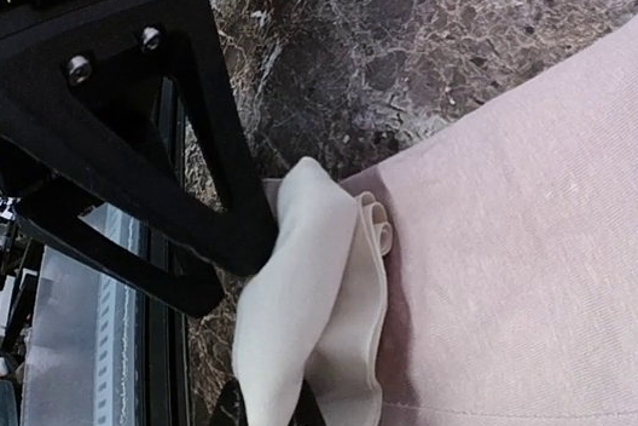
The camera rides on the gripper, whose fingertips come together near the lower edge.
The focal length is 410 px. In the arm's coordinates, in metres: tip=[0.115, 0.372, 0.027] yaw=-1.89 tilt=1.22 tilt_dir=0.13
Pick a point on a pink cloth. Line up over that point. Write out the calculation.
Pink cloth: pixel (520, 363)
Spot straight below the gripper: (311, 418)
Offset right in the image ≈ 0.058 m
Offset up in the image ≈ 0.003 m
Image right, in the arm's axes = (cos(yaw), sin(yaw)) = (cos(-1.89), sin(-1.89)) = (-0.314, -0.949)
Image up, in the arm's axes = (-sin(yaw), cos(yaw)) = (0.949, -0.314)
Move = offset right × image right + offset up × image up = 0.058 × (-0.314, -0.949) + 0.003 × (0.949, -0.314) = (-0.015, -0.056) m
Target = tip + move = (0.115, 0.372) + (-0.015, -0.056) = (0.100, 0.316) m
Distance to move = √((-0.015)² + (-0.056)²) = 0.058 m
Lined up before moving (within 0.02 m)? 0.058 ≥ 0.02, so no
